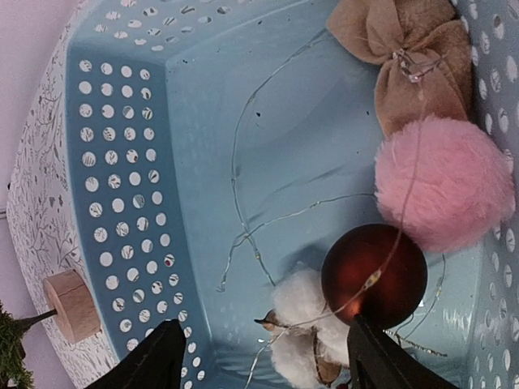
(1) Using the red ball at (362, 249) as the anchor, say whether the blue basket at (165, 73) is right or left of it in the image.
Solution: Left.
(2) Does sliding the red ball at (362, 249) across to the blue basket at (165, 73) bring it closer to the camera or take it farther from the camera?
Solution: Farther.
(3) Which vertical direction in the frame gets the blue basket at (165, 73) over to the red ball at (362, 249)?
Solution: Down.
